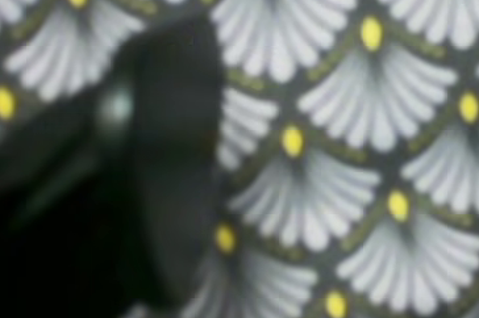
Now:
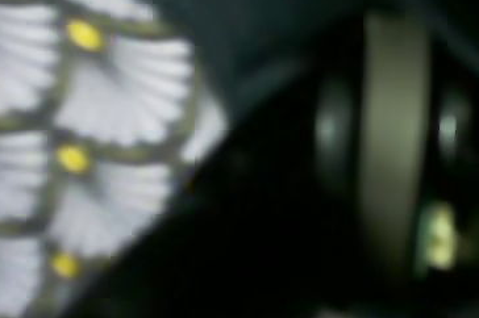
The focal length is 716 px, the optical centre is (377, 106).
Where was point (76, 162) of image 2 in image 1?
out of view
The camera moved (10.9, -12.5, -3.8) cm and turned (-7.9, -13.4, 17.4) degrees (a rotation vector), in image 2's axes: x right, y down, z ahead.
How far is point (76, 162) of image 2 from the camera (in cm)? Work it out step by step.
Match in image 1: out of view, so can't triangulate
Depth: about 15.0 cm
